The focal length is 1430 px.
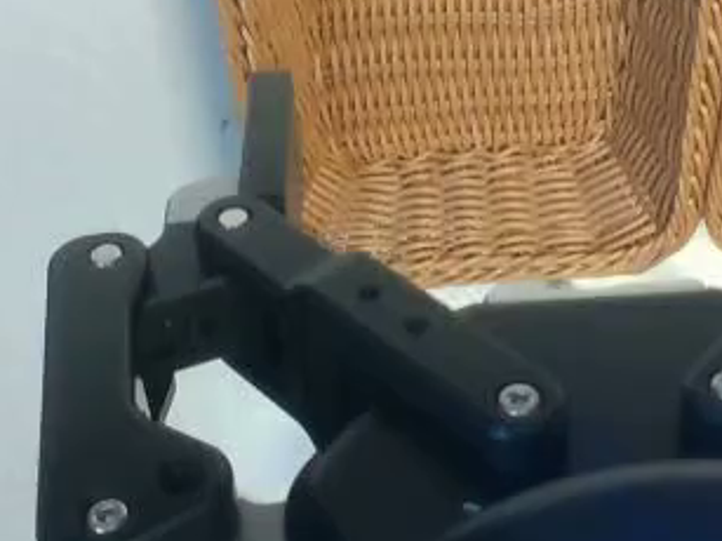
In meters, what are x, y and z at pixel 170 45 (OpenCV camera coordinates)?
(-0.085, -0.101, 0.643)

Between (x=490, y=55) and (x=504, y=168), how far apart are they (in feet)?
0.20

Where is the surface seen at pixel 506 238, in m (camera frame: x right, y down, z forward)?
(0.067, -0.015, 0.652)

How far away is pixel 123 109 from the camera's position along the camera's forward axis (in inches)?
26.34

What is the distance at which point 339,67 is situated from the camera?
639 millimetres

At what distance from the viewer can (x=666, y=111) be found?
616 millimetres

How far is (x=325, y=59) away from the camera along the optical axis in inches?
25.01

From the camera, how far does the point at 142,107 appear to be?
2.191 feet

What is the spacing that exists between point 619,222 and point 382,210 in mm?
109

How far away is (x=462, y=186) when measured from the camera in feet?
2.19

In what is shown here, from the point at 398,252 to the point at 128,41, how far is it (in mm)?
154

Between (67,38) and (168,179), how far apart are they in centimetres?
9.1

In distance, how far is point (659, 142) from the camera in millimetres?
630

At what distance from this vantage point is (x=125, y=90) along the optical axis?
2.169 feet

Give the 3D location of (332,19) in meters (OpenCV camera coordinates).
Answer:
(-0.012, -0.109, 0.621)

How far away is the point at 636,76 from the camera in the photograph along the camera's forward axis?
63.5 cm
